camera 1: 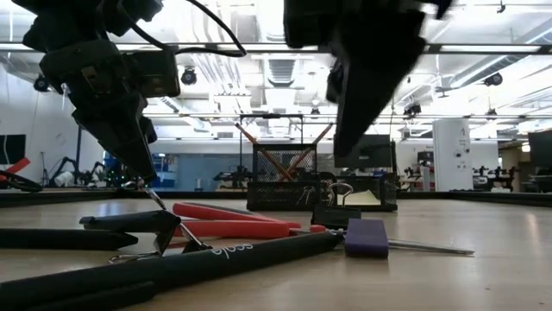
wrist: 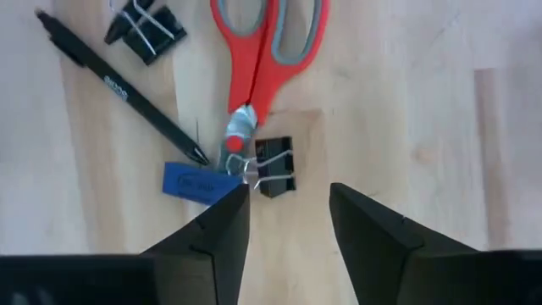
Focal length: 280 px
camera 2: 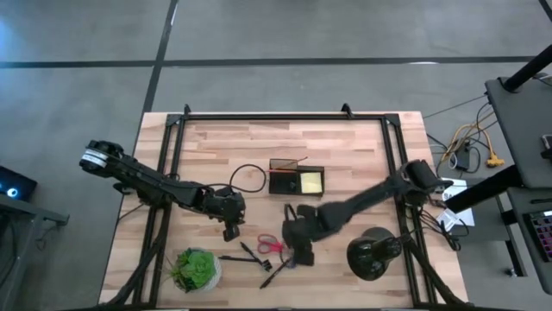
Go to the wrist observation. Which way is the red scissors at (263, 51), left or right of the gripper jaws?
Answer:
left
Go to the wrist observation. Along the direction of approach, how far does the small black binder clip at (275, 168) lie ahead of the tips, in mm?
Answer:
49 millimeters
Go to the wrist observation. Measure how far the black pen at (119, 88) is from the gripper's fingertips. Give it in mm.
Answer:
130 millimeters
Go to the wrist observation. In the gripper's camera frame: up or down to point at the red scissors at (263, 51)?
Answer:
up
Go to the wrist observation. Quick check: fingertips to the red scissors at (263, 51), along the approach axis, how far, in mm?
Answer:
73 millimeters
